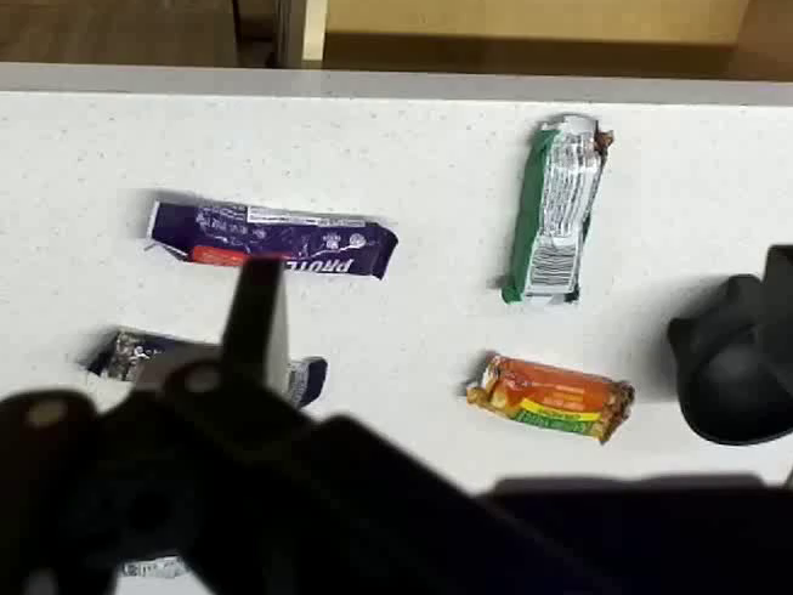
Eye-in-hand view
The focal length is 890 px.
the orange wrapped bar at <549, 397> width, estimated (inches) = 1.8
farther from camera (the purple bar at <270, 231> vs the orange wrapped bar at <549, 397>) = orange wrapped bar
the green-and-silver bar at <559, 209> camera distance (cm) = 53.5
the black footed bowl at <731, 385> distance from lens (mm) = 604
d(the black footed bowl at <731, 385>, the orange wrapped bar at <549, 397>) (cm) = 12.2
